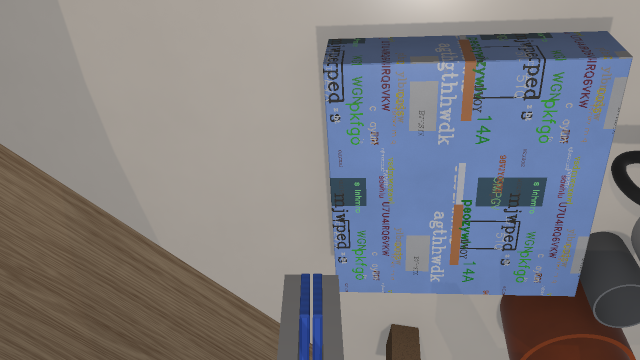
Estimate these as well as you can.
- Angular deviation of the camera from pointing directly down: 33 degrees
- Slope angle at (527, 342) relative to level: 90 degrees
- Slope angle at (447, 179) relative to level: 0 degrees
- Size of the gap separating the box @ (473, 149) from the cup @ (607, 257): 9 millimetres
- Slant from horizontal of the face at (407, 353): 90 degrees
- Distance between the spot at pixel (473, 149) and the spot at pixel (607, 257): 168 millimetres
